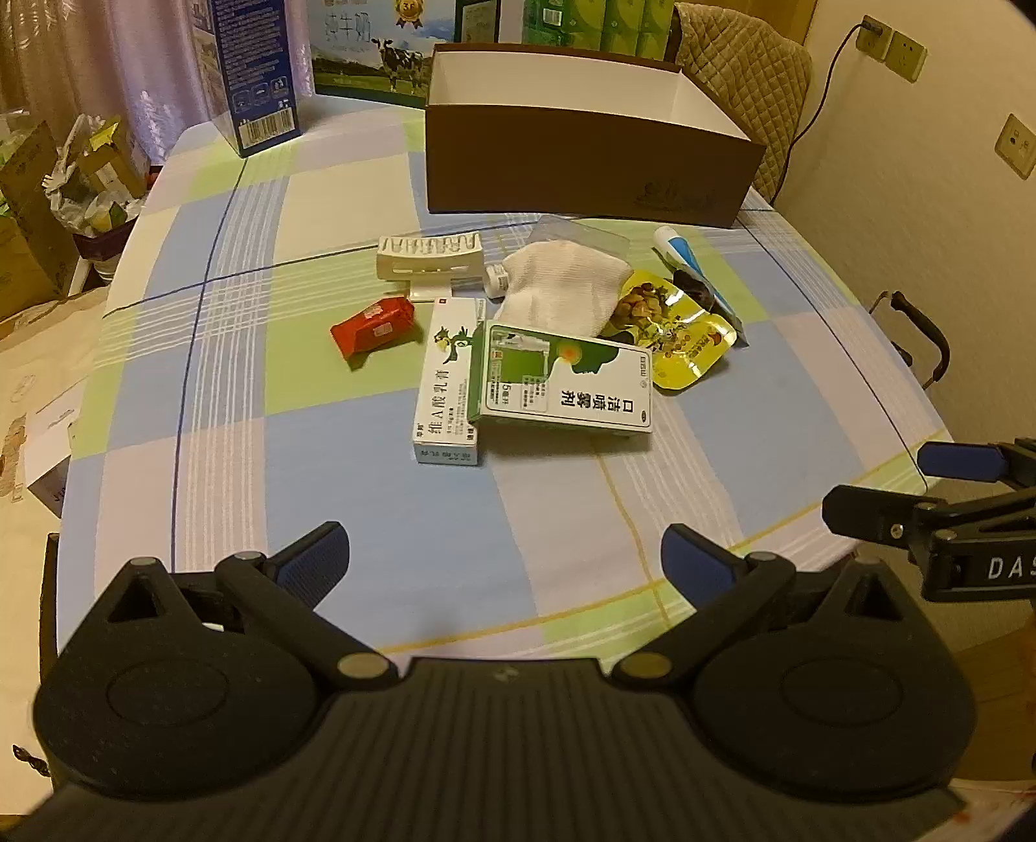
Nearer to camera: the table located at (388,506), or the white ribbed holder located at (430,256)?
The table is nearer the lens.
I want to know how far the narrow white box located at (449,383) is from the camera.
Close to 30.4 centimeters.
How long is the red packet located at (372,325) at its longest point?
Around 6.3 centimeters long.
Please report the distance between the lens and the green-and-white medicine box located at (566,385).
The camera is 28.1 centimeters from the green-and-white medicine box located at (566,385).
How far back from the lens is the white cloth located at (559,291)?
Somewhere near 31.9 centimeters.
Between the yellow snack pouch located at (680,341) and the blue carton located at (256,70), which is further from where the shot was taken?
The blue carton is more distant.
